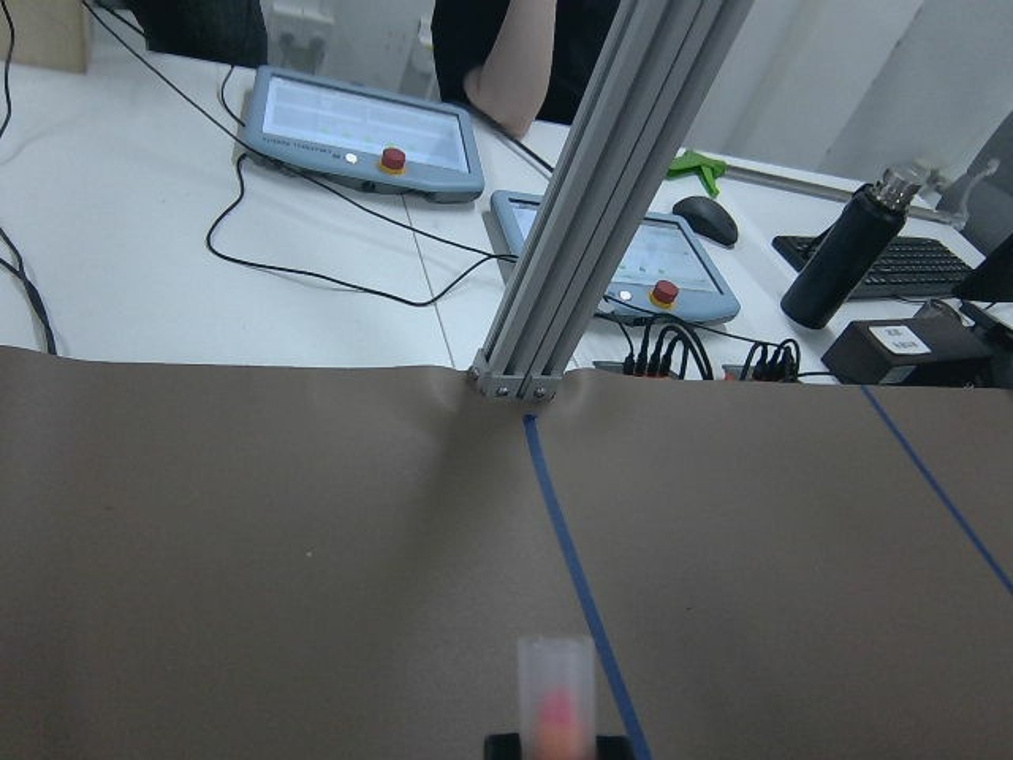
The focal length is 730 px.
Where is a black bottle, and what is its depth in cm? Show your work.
Location: (874, 214)
Edge pixels: (831, 227), (874, 259)
Span in pixels = √((874 − 831)² + (259 − 227)²) = 54 px
Actual span ≈ 6.8 cm
Depth = focal length × actual span / span in pixels = 730 × 6.8 / 54 = 91.9 cm
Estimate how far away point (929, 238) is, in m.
1.396
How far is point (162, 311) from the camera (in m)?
0.679
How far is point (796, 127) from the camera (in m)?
2.279
